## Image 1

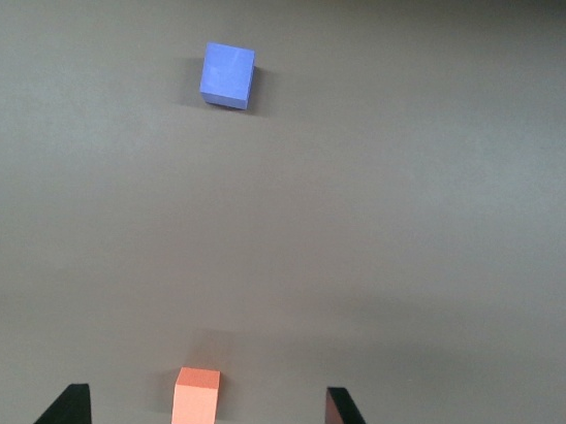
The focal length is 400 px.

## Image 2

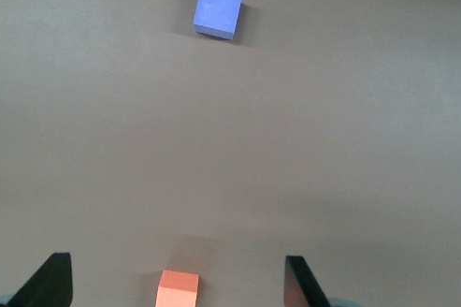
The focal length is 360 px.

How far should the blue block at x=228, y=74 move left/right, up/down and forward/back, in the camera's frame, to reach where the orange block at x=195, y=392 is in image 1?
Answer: 2in left, 17in down, 3in forward
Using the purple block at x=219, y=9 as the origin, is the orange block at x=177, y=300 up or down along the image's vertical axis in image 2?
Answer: Down
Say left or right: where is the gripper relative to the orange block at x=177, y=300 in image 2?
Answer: Right
